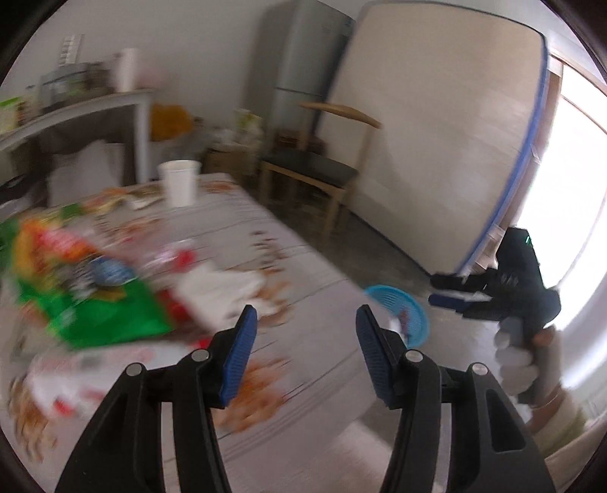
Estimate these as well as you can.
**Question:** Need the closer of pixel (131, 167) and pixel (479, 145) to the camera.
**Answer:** It's pixel (479, 145).

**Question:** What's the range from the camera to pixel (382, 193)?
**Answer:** About 1.371 meters from the camera.

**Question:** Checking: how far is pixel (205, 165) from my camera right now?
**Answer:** Maybe 1.359 meters.

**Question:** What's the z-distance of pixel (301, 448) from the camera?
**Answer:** The depth is 0.148 meters.

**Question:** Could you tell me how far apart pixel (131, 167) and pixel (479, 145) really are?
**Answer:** The distance is about 2.068 meters.

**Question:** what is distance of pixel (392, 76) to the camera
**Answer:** I'd estimate 1.078 meters.

